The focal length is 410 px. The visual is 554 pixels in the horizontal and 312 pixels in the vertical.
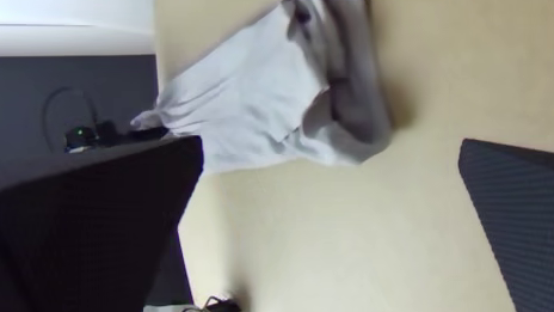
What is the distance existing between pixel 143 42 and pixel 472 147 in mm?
1529

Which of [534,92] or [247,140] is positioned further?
[247,140]

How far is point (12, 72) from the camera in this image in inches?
61.65

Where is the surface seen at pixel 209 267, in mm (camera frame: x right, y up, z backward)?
(-143, -238, -836)

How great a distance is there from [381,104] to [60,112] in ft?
5.698

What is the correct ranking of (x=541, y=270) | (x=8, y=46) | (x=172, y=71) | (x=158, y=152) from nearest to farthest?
1. (x=541, y=270)
2. (x=158, y=152)
3. (x=172, y=71)
4. (x=8, y=46)

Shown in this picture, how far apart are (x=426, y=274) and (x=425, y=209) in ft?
0.224

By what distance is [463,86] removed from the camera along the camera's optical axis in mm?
296

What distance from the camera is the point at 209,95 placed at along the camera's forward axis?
66.1cm

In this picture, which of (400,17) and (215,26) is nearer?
(400,17)

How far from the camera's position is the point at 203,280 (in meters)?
0.884

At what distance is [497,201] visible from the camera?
0.279 feet

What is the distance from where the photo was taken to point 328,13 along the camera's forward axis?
375 mm

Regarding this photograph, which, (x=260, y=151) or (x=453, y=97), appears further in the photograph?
(x=260, y=151)

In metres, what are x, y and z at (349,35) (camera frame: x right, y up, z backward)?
(0.069, 0.115, -0.376)

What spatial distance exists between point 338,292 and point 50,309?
46.2cm

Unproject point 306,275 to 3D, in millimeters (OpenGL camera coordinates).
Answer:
(35, -163, -537)

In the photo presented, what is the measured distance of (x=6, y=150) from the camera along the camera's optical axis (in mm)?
1602

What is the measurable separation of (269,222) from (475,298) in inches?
12.69

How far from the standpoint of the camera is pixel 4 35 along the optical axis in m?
1.128

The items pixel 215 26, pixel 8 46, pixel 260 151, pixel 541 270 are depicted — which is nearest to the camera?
pixel 541 270

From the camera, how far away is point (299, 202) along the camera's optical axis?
0.515 meters

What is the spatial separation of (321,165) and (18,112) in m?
1.686
